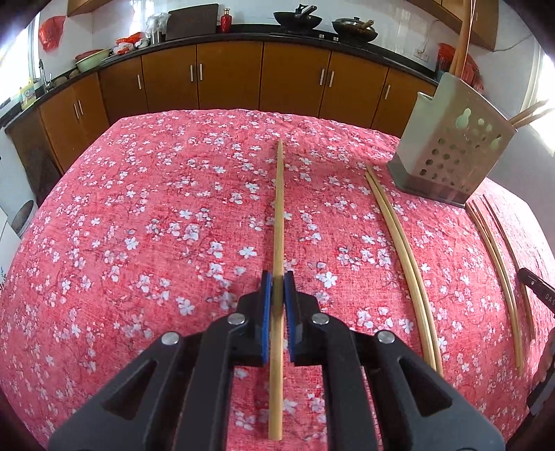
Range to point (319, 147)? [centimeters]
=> Around 23.5 cm.
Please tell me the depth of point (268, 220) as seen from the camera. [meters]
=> About 0.159 m.
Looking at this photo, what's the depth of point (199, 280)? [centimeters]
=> Estimated at 12.3 cm.
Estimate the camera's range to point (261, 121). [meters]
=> The camera is 0.264 m from point (261, 121).
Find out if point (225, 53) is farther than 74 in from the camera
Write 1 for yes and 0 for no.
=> 0
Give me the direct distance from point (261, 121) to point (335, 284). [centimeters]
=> About 23.1 cm.
